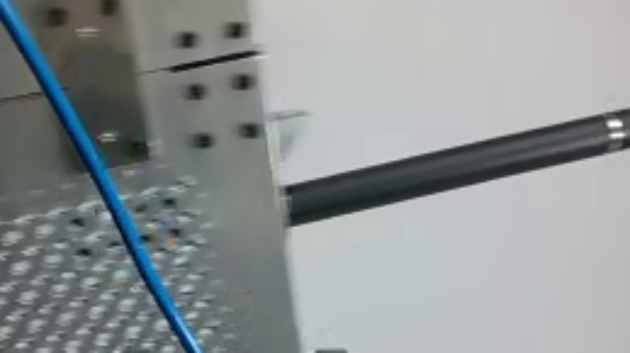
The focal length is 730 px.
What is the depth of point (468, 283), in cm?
60.4
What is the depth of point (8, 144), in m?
0.441
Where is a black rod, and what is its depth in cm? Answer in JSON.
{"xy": [426, 176], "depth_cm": 52.3}
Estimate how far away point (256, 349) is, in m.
0.511
